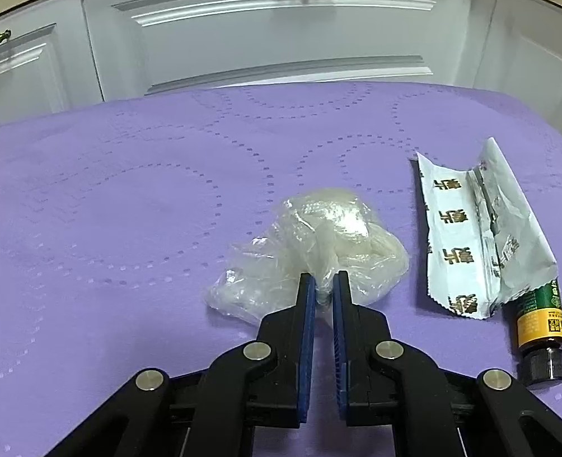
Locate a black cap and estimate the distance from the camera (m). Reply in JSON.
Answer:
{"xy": [543, 366], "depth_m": 0.107}

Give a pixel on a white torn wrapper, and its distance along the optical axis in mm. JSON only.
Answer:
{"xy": [474, 229], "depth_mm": 173}

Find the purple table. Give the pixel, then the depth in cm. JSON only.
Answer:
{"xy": [71, 229], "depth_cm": 18.8}

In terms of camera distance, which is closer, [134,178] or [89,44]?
[134,178]

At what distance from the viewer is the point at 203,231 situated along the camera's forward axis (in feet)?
0.612

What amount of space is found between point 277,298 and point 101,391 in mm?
91

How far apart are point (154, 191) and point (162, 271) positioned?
0.207 ft

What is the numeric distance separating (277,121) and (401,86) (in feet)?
0.457

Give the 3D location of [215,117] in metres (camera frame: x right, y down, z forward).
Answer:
(-0.055, -0.088, 0.267)

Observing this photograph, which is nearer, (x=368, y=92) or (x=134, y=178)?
(x=134, y=178)

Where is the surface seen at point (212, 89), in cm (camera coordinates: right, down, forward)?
(-6.6, -12.7, 30.1)

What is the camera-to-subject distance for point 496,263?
0.491ft

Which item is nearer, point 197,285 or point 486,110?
point 197,285

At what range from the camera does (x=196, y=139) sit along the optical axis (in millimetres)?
246

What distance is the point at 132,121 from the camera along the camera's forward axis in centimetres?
26.9

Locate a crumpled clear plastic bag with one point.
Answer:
(323, 241)

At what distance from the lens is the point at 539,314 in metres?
0.119

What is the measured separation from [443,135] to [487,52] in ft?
1.952

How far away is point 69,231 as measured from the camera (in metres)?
0.187

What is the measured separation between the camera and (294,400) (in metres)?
0.070

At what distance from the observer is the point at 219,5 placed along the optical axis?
0.491 metres
